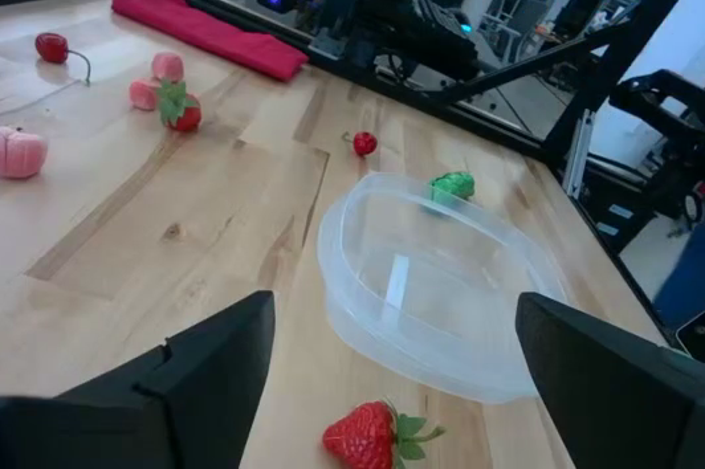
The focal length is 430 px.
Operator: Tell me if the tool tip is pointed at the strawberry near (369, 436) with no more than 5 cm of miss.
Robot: No.
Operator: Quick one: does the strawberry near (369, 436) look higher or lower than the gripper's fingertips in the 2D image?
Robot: Lower.
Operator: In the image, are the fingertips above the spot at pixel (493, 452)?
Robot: Yes.
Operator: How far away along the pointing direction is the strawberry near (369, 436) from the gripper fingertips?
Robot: Around 6.8 cm.
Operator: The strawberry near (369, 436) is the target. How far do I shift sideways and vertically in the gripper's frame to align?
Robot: Left: 0.5 cm; down: 11.0 cm.
